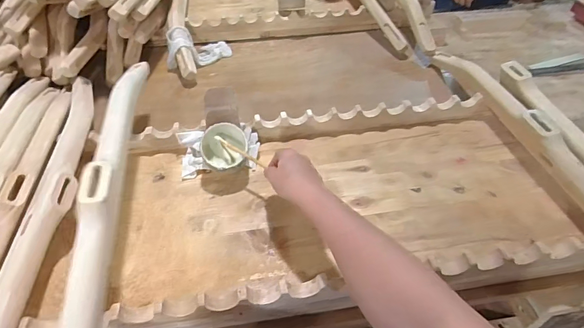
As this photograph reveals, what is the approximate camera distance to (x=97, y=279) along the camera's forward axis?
0.398 m

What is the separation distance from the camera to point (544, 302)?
556mm

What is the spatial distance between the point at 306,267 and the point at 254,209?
12.6 centimetres

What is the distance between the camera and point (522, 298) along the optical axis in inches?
22.89

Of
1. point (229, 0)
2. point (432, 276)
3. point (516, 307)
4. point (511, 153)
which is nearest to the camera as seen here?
point (432, 276)

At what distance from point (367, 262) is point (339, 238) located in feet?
0.133

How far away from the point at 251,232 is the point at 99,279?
22.6cm

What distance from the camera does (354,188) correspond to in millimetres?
637

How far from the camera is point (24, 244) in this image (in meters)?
0.472

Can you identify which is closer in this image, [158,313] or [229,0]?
[158,313]

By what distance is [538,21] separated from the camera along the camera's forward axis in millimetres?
1304

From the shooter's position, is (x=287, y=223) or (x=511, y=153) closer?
(x=287, y=223)

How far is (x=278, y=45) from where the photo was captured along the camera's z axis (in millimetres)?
1008

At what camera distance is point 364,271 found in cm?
39.2

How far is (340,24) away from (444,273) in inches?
29.38

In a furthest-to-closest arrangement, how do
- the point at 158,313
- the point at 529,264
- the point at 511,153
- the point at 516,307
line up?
the point at 511,153 > the point at 516,307 > the point at 529,264 > the point at 158,313

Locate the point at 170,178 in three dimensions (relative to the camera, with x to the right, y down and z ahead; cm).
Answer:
(-21.2, 2.4, 64.5)

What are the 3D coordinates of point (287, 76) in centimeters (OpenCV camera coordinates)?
(-1.3, -21.5, 89.3)

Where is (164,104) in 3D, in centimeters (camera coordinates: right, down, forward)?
(-28.8, -13.5, 81.9)

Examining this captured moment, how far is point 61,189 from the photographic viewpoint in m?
0.521

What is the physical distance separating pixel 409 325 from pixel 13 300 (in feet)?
1.411

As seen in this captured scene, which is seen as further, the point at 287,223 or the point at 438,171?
the point at 438,171

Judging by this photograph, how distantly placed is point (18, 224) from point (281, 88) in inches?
22.63
